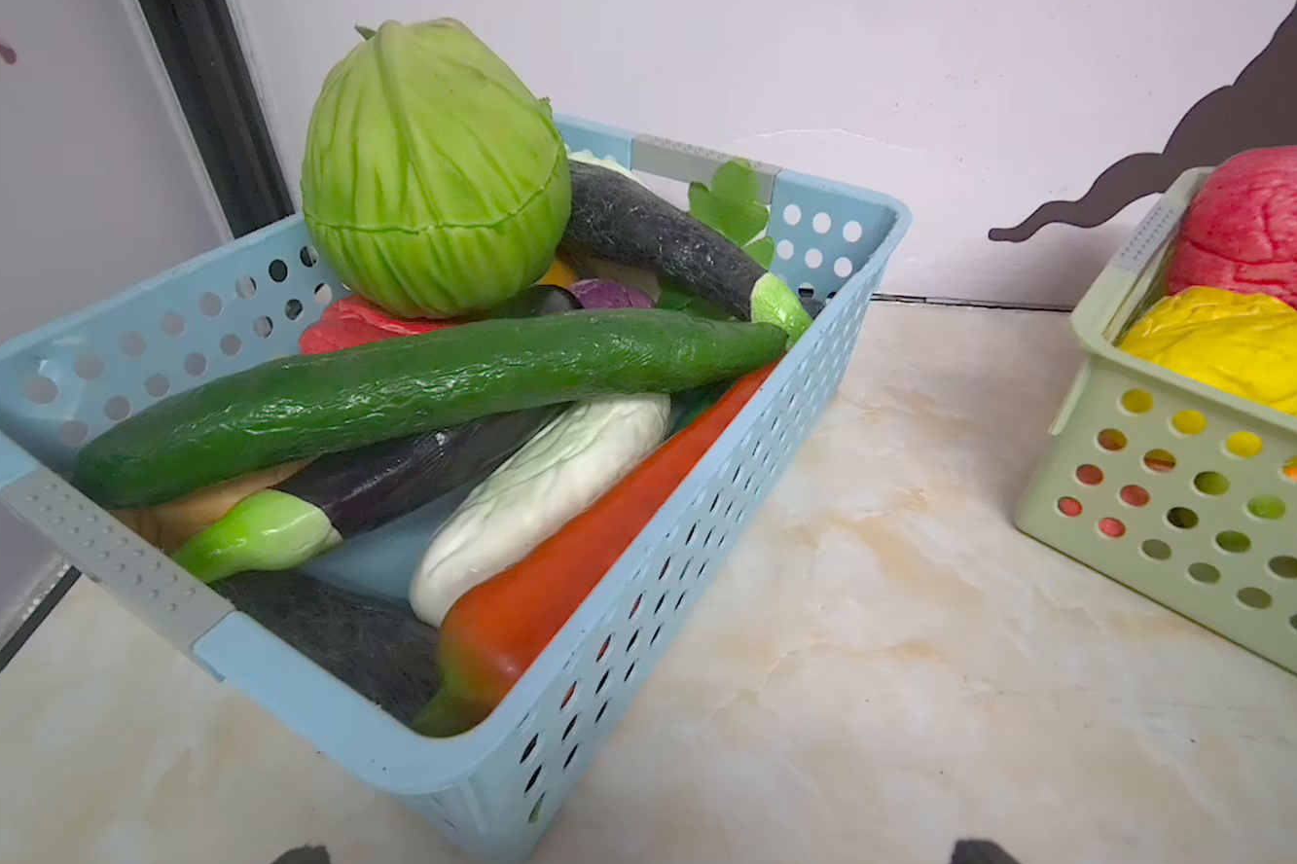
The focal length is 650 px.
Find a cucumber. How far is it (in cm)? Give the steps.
Pixel: (308, 405)
Opposite edges: (74, 463), (715, 322)
Size in pixels = sqrt((715 - 74)^2 + (463 - 322)^2) = 656 px
Real size: about 20.3 cm
Depth = focal length * real size / size in pixels = 650 * 20.3 / 656 = 20.1 cm
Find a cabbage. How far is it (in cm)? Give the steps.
Pixel: (439, 178)
Opposite edges: (304, 168), (567, 168)
Size in pixels = 567 - 304 = 263 px
Real size: about 9.3 cm
Depth = focal length * real size / size in pixels = 650 * 9.3 / 263 = 23.0 cm
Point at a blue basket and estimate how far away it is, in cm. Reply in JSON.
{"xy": [218, 315], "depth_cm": 26.0}
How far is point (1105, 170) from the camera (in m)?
0.381
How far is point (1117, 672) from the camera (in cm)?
22.5
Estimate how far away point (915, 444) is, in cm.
30.5
